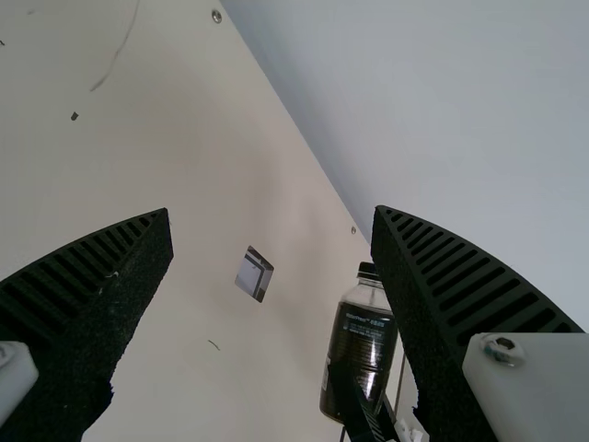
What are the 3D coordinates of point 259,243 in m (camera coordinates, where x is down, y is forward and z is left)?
(0.037, 0.464, 0.046)

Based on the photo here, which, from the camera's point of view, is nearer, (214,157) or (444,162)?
(214,157)

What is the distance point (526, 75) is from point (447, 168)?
174 mm

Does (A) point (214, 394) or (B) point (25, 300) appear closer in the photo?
(B) point (25, 300)

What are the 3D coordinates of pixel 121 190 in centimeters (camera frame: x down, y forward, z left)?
(-2.2, 30.9, 14.9)

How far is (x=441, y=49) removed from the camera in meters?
0.43

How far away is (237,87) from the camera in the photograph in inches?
16.85

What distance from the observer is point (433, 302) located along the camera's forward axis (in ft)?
0.28

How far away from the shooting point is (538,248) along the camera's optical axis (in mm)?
631

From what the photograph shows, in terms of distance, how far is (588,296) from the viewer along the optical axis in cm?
68.3

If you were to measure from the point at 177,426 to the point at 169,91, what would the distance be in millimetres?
328

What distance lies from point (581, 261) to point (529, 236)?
0.337 ft

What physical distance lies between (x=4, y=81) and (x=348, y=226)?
53.7cm

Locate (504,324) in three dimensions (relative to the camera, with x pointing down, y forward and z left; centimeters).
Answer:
(2.4, 7.7, -4.6)

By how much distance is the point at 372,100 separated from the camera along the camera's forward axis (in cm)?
51.0

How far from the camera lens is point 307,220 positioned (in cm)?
56.1

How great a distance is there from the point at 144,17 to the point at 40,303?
0.33 metres

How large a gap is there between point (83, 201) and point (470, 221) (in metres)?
0.60

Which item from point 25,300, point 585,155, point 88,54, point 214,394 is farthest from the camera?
point 585,155

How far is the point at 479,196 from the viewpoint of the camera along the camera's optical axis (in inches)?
23.13

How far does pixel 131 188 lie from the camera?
0.32m

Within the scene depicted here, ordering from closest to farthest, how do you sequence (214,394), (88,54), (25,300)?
(25,300)
(88,54)
(214,394)

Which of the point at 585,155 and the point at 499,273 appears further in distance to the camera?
the point at 585,155
